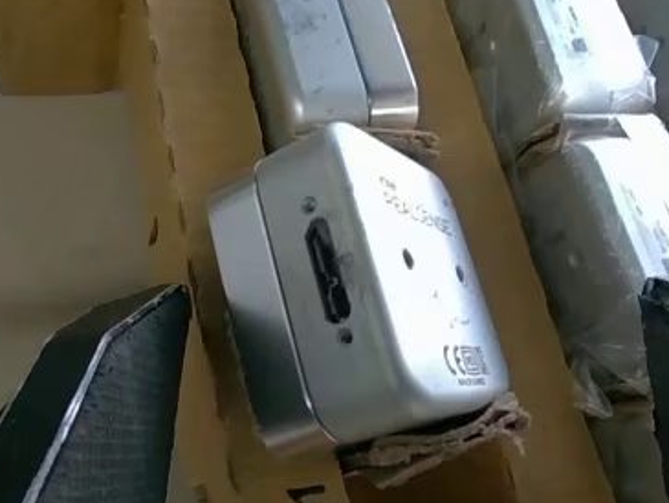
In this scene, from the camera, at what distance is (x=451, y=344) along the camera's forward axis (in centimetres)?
9.5

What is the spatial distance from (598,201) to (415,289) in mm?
50

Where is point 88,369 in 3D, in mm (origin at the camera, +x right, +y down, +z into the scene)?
(-23, 11, 70)

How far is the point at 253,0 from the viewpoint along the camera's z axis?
127 millimetres

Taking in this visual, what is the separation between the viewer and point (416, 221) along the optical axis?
10.3 centimetres

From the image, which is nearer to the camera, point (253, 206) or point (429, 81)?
point (253, 206)

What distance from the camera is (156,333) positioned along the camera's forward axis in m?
0.089

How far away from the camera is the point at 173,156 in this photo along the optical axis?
117 mm

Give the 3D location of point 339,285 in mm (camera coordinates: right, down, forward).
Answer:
(1, 4, 91)

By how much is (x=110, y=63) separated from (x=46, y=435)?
0.111m

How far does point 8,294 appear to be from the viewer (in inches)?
5.59

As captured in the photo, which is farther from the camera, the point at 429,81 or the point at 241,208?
the point at 429,81

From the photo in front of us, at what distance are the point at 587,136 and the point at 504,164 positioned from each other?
1.6 cm

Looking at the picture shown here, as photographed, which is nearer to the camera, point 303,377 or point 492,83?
point 303,377

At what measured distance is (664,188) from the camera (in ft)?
0.427

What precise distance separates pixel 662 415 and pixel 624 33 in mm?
83

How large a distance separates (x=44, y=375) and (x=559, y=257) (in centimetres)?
8.9

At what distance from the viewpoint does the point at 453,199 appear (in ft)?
0.446

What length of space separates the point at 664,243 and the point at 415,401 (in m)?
0.064

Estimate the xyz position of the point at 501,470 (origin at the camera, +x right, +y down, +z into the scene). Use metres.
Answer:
(0.026, 0.034, 0.111)

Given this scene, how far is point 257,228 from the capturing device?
99 millimetres
